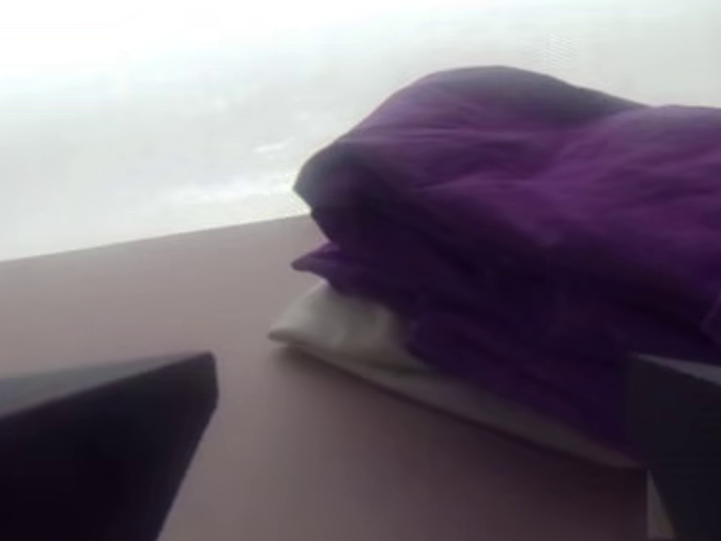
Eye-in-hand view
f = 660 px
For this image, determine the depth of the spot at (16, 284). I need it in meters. 0.539 meters.
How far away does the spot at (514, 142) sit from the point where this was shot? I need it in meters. 0.300 meters.
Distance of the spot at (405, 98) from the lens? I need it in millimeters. 364 millimeters.
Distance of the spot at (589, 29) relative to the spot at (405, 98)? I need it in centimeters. 37.1 centimeters.
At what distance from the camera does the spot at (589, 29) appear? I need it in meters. 0.627 meters.
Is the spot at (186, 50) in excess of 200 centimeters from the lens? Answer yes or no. No.
